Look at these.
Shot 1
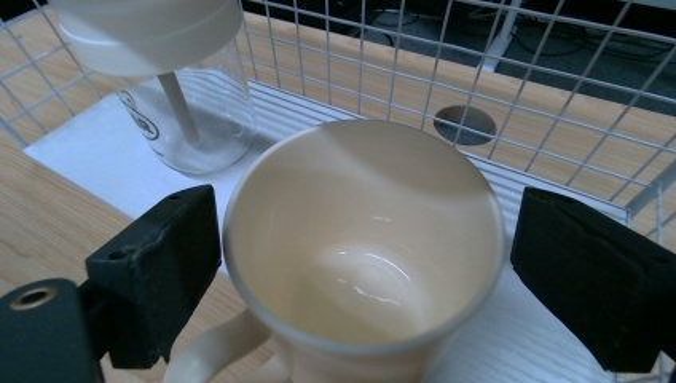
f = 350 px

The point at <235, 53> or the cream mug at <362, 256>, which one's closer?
cream mug at <362, 256>
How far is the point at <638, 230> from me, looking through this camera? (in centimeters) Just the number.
20.9
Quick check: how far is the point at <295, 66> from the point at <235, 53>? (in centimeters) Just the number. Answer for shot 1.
15.1
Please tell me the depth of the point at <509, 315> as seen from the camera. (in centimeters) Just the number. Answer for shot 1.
17.2
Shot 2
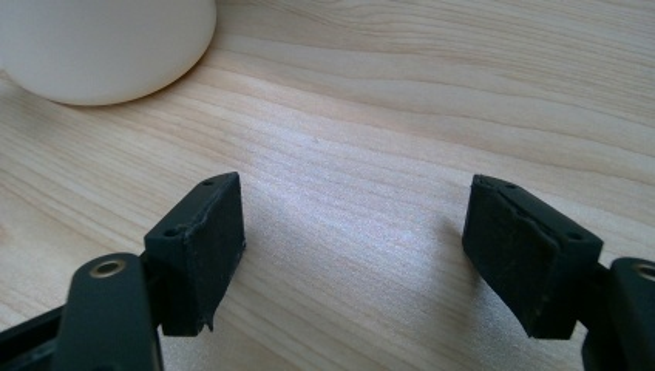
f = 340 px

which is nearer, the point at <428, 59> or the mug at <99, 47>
mug at <99, 47>
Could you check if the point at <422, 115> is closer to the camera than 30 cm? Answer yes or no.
yes
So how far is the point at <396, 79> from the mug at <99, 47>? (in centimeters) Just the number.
10.6
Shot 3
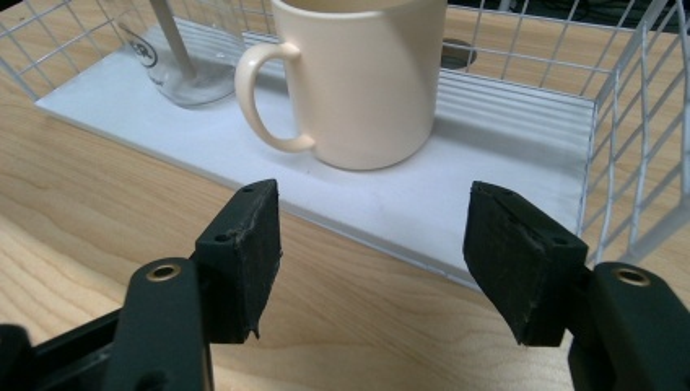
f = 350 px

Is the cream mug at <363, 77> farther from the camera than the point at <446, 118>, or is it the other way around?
point at <446, 118>
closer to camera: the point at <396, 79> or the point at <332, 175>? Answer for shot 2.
point at <332, 175>
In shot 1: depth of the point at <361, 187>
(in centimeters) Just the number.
13.7
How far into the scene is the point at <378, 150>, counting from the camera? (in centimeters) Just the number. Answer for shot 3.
19.2
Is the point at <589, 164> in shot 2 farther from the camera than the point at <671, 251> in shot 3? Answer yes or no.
no
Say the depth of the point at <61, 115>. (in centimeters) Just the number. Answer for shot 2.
12.9
